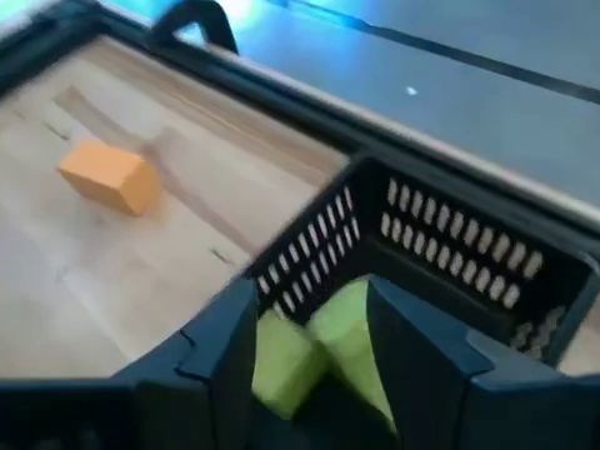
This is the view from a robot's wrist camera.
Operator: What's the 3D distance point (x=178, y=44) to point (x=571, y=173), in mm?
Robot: Roughly 1111 mm.
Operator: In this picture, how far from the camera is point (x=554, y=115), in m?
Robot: I'd say 1.24 m.
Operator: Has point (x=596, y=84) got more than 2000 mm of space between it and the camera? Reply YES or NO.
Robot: NO
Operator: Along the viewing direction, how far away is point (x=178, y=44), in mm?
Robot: Roughly 369 mm.
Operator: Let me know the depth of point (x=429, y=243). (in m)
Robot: Around 0.21 m.
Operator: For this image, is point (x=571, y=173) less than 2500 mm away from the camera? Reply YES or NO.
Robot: YES
